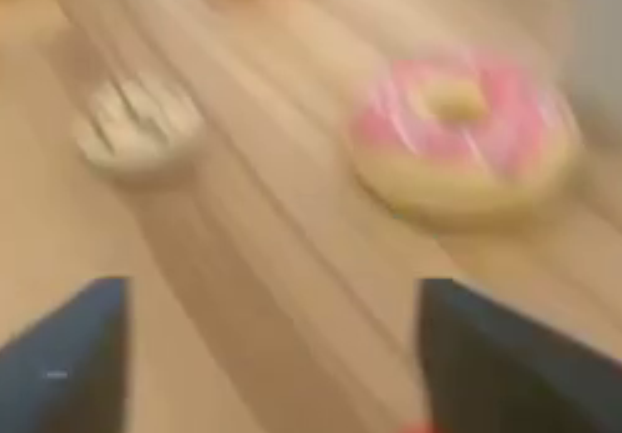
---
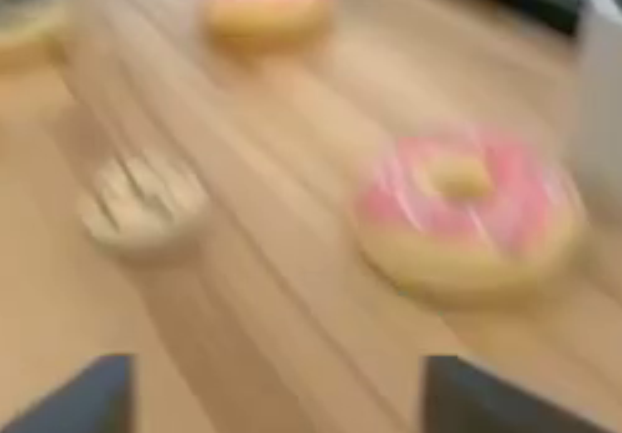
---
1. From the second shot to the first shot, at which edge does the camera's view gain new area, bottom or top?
bottom
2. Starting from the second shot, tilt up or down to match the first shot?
down
